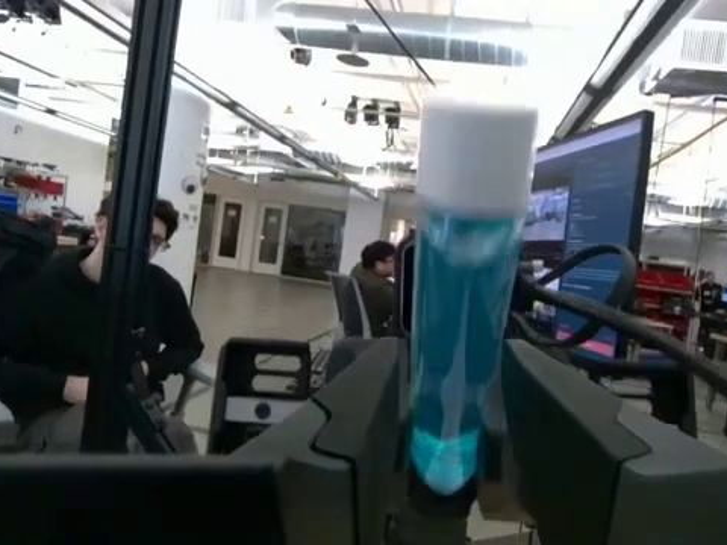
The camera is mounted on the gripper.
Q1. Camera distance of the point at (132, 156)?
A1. Estimated at 0.52m.

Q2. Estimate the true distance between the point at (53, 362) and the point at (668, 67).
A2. Close to 3.50m.

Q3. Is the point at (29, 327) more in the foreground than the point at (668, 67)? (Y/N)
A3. Y

